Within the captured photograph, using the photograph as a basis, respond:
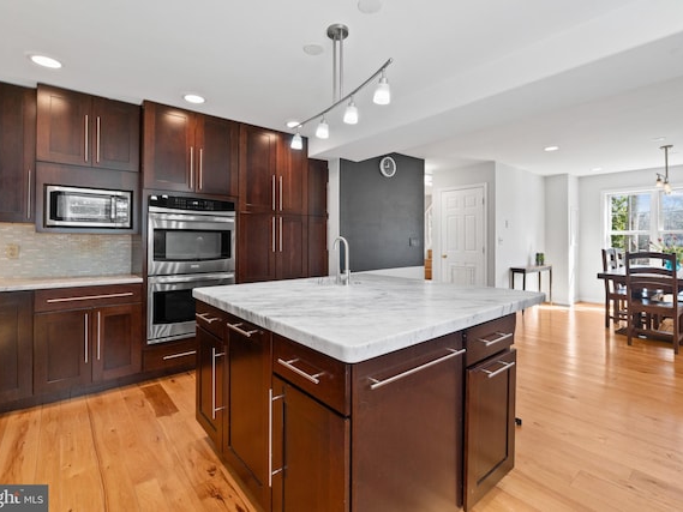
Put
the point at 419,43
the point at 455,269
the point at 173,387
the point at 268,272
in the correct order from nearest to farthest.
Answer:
the point at 419,43 < the point at 173,387 < the point at 268,272 < the point at 455,269

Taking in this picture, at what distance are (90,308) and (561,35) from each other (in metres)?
3.72

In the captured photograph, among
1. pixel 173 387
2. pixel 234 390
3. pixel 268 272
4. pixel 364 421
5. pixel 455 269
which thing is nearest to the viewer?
pixel 364 421

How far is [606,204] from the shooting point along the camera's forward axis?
21.5 ft

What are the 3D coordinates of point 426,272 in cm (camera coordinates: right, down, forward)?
(201, 40, 839)

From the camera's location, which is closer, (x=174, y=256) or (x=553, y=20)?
(x=553, y=20)

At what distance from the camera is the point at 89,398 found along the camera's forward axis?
285 cm

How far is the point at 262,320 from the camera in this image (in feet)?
4.65

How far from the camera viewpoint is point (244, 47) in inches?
89.2

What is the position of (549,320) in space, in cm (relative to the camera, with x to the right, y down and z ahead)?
(310, 97, 528)

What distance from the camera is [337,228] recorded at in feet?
13.9

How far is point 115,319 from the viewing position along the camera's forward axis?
2.97 metres

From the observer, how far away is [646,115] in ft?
11.2

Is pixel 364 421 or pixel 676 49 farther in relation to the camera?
pixel 676 49

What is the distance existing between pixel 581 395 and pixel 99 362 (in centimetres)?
381

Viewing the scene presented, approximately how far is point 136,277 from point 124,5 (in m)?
2.04

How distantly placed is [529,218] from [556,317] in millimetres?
1801

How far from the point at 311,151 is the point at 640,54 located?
299 centimetres

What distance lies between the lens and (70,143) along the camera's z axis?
2894mm

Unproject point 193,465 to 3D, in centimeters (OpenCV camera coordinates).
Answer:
(-80, 114, 197)

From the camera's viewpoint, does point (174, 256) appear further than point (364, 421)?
Yes

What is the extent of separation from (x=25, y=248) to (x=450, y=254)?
216 inches

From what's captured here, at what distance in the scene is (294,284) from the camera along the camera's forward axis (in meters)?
2.39
